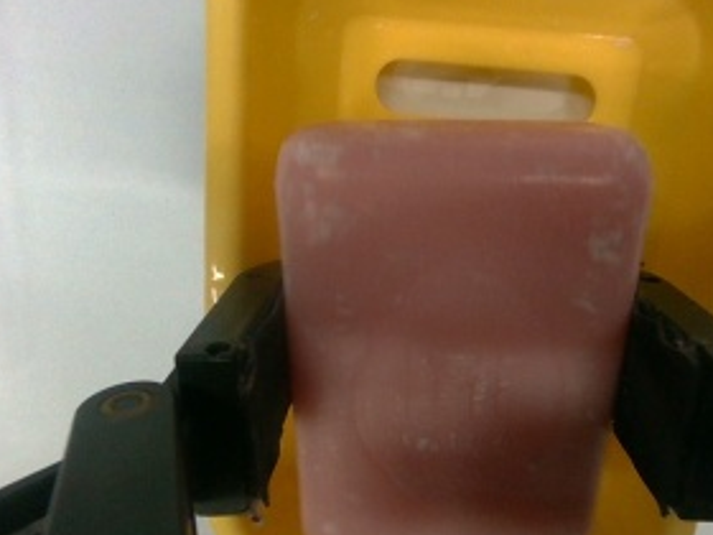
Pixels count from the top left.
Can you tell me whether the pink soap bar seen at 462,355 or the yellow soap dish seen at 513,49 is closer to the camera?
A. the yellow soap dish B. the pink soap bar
B. the pink soap bar
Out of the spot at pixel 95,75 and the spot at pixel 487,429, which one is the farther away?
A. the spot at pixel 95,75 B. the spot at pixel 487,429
A. the spot at pixel 95,75
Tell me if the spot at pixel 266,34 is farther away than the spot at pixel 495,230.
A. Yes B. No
A. Yes
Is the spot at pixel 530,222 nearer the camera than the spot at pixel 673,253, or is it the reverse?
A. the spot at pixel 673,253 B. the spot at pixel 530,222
B. the spot at pixel 530,222
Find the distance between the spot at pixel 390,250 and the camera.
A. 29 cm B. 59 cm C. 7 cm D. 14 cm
C. 7 cm
